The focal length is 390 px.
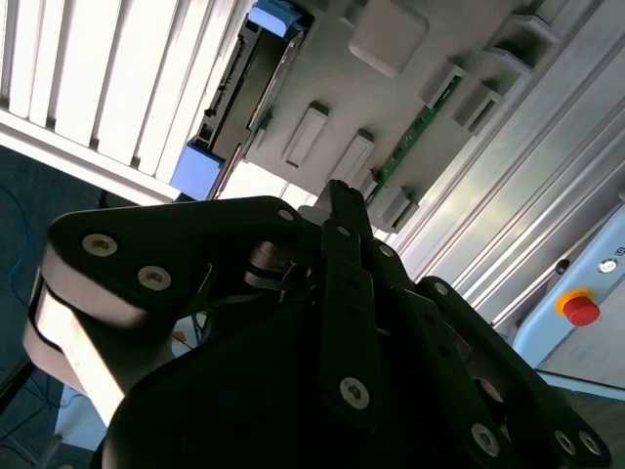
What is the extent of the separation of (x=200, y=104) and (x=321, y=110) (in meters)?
0.107

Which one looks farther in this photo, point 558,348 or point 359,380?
point 558,348

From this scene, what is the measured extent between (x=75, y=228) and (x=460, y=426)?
85 millimetres

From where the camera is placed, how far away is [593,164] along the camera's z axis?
35.4 centimetres

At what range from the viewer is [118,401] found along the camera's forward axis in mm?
69

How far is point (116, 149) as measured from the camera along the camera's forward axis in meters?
0.361

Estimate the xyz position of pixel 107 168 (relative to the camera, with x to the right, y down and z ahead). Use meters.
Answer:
(-0.197, -0.062, 0.371)

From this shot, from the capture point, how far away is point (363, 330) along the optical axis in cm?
8.1

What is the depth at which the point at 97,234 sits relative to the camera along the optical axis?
0.082 metres

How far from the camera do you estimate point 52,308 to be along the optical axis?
0.264ft

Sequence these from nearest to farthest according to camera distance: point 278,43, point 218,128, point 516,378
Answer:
1. point 516,378
2. point 278,43
3. point 218,128

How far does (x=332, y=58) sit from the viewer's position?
30.5 centimetres

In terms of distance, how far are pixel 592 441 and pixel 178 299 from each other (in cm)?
9.8

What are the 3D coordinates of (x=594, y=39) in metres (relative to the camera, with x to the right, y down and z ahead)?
(0.222, -0.152, 0.301)

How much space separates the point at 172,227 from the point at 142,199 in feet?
1.069

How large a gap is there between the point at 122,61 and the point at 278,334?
32.8 cm

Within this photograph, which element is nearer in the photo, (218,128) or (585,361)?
(218,128)

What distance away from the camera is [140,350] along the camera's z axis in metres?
0.077

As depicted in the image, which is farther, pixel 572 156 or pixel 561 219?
pixel 561 219

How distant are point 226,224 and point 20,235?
5.476ft

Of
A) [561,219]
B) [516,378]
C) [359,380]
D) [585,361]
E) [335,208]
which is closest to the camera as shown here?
[359,380]

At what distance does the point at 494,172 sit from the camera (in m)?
0.361

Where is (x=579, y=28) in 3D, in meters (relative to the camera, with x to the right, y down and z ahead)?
(0.209, -0.158, 0.298)
